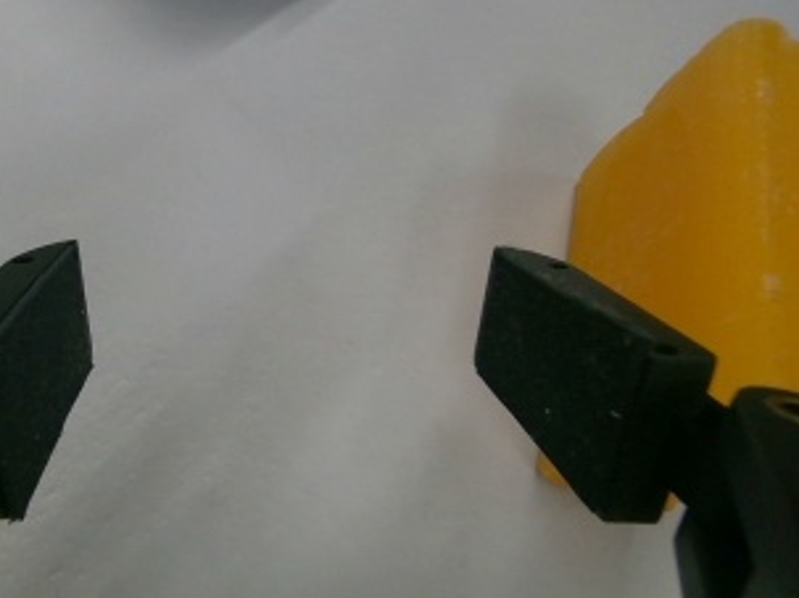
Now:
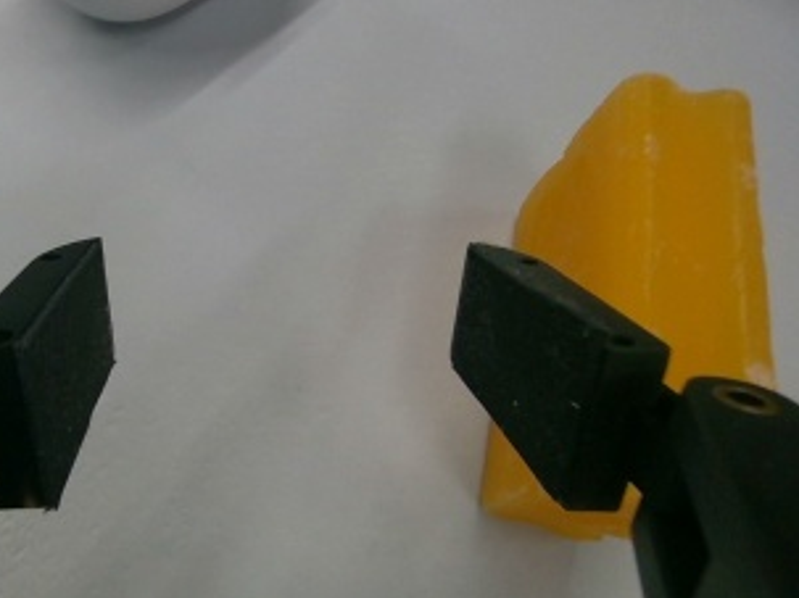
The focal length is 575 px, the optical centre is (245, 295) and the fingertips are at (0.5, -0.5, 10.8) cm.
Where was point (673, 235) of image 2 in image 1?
[789, 183]
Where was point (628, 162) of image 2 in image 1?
[736, 106]
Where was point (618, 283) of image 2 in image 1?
[723, 231]
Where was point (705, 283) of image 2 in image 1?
out of view
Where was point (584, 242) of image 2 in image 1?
[676, 194]
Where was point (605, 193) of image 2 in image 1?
[705, 141]
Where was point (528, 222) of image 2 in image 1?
[596, 183]
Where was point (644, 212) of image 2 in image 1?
[757, 156]
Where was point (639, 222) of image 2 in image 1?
[750, 167]
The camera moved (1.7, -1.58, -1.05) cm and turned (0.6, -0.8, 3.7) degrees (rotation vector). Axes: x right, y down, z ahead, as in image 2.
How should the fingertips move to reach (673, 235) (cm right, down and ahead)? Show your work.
In image 1: (789, 183)
Lens distortion: small
Without the rotation = (789, 183) rotated by (-0.6, 0.8, -3.7) degrees = (795, 152)
Disparity in x = 795 - 673 = 122 px
Pixels from centre = 795 - 245 = 550 px
Depth = (focal length * move right - pixels from centre * move ahead) / disparity = (575 * 1.7 - 550 * (-1.05)) / 122 = (977.5 - (-577.5)) / 122 = 1555 / 122 = 12.7 cm
Right of the camera ≈ 9.6 cm
Down from the camera ≈ -1.4 cm
Offset = (right, down, depth) - fingertips = (9.6, -1.4, 12.7) - (0.5, -0.5, 10.8) = (9.1, -0.9, 1.9) cm
Would closing now pinch that exact spot? no
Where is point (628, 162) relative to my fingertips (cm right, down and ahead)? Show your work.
In image 1: (736, 106)
Lens distortion: small
Without the rotation = (736, 106) rotated by (-0.6, 0.8, -3.7) degrees = (735, 79)
Disparity in x = 735 - 628 = 107 px
Pixels from centre = 735 - 245 = 490 px
Depth = (focal length * move right - pixels from centre * move ahead) / disparity = (575 * 1.7 - 490 * (-1.05)) / 107 = (977.5 - (-514.5)) / 107 = 1492 / 107 = 13.9 cm
Right of the camera ≈ 9.4 cm
Down from the camera ≈ -3.3 cm
Offset = (right, down, depth) - fingertips = (9.4, -3.3, 13.9) - (0.5, -0.5, 10.8) = (8.9, -2.8, 3.1) cm
Would closing now pinch that exact spot? no
